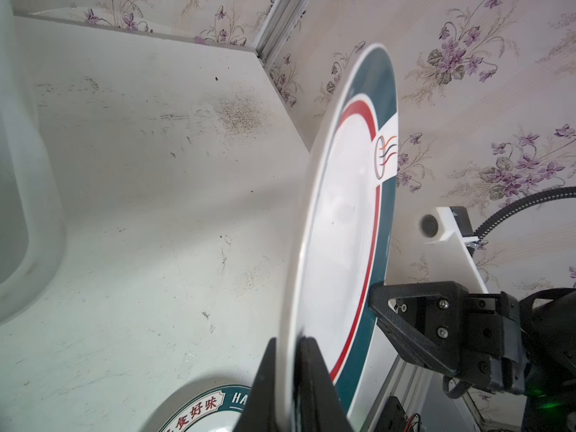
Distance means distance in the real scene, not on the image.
distance from the spot at (322, 34) to the spot at (56, 73) ... 48.6cm
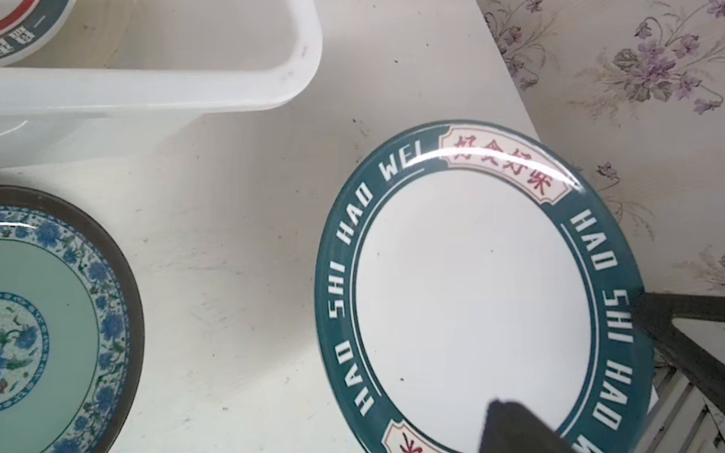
distance from the spot at (218, 1) to the spot at (506, 325) ... 23.0cm
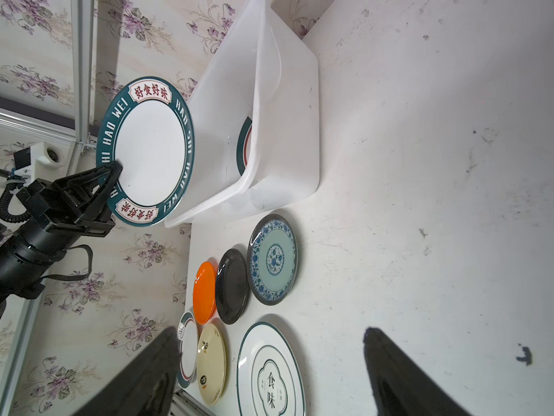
distance from the spot at (46, 62) to the spot at (496, 294) ... 97.4cm
